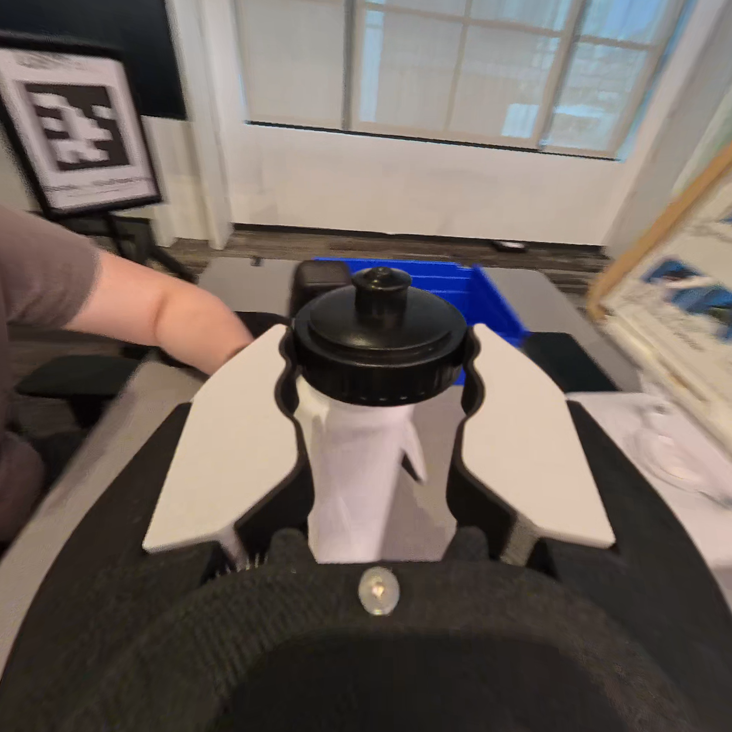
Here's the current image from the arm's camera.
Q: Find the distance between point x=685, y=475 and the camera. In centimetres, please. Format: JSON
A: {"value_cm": 39.3}
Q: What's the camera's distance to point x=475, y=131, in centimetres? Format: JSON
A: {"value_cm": 255.4}
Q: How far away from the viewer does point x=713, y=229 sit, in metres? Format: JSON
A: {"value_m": 0.323}
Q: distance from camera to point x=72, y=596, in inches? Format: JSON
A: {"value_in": 2.3}
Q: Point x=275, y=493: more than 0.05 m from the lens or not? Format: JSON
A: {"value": true}
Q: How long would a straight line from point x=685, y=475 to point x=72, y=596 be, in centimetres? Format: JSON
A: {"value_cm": 53.9}
